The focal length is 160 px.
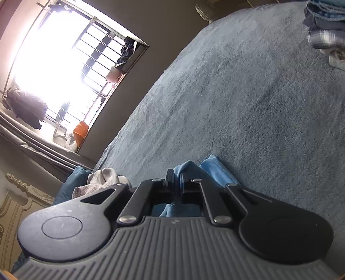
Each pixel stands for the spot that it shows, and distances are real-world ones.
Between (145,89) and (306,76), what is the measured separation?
1.469 meters

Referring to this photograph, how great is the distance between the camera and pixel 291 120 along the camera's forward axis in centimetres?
19.2

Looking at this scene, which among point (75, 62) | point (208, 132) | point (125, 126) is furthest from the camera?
point (75, 62)

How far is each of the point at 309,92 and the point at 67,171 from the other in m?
1.893

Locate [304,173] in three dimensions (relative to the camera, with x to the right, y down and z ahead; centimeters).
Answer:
(15.8, 4.6, 14.7)

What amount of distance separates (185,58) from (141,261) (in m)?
0.772

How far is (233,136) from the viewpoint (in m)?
0.269

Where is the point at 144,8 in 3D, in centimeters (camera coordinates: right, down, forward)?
(-28.7, -117.8, 111.9)

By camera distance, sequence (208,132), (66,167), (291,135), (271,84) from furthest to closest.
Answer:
(66,167)
(208,132)
(271,84)
(291,135)

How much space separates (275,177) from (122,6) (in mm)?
1655

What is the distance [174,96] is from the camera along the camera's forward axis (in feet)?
1.814

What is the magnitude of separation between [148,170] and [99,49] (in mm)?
2112

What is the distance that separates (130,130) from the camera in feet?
2.530

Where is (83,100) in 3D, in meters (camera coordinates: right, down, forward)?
(-1.355, -0.514, 2.036)

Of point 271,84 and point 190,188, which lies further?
point 271,84

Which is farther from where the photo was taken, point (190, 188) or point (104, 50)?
point (104, 50)

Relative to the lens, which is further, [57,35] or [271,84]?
[57,35]

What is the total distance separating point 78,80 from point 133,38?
1.059 metres

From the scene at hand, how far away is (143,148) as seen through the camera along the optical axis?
21.25 inches

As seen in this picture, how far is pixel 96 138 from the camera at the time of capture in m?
1.606

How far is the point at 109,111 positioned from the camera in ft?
5.032

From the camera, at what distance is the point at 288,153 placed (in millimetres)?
177

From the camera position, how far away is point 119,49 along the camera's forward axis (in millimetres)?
1871
